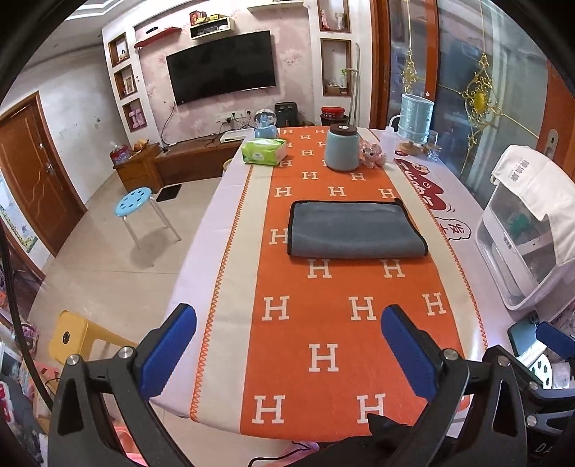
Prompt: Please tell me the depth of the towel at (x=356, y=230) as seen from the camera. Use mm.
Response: 466 mm

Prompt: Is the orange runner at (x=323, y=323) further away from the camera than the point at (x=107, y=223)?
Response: No

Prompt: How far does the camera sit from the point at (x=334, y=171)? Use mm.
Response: 672 mm

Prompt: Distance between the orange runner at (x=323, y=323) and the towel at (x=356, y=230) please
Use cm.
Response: 22.1 cm

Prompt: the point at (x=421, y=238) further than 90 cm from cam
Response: No

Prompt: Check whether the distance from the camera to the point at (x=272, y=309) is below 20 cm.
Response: No

